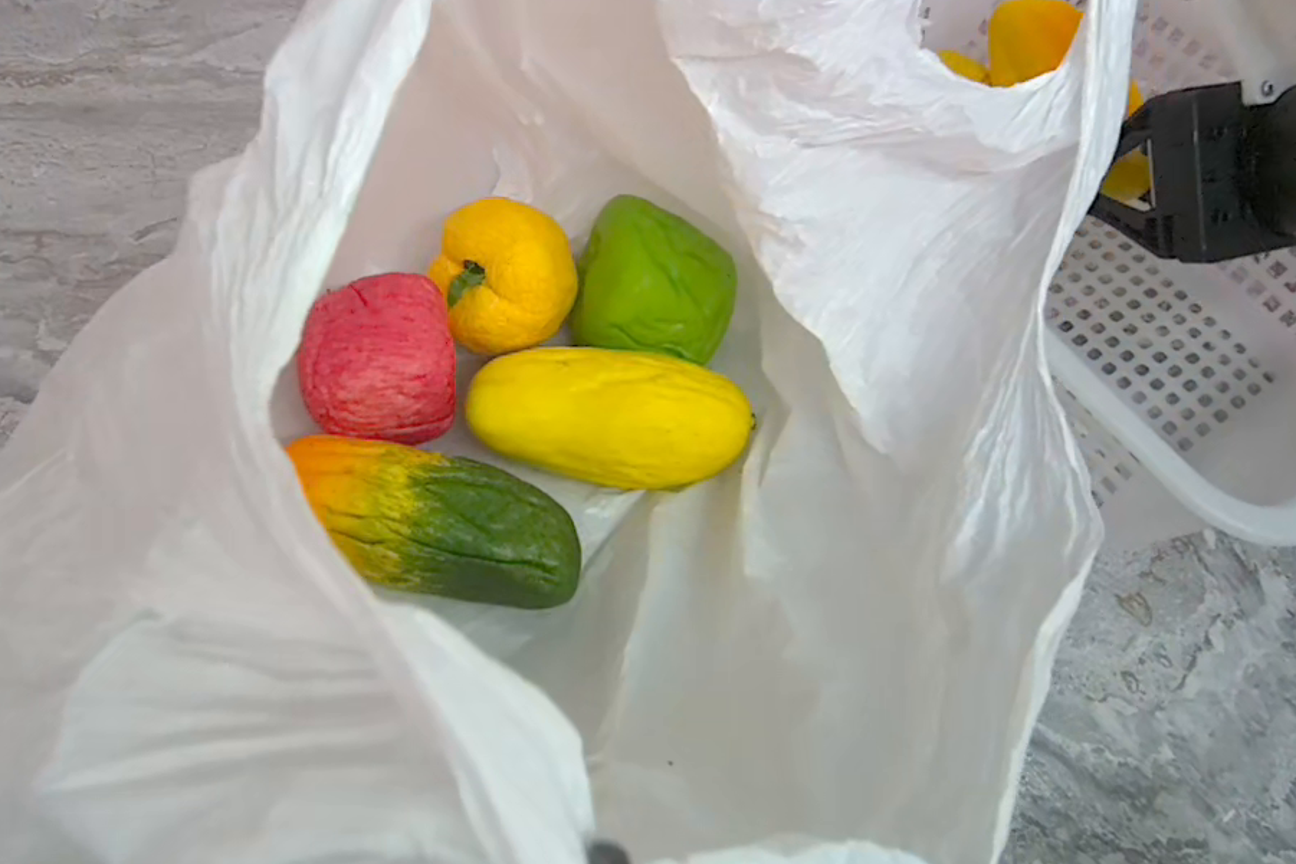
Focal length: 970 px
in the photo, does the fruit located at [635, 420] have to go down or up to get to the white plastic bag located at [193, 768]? Down
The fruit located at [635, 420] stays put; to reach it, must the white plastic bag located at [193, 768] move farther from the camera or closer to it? Farther
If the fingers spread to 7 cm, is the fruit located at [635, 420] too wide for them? No
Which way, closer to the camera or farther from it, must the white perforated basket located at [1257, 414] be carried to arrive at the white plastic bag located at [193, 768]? Closer
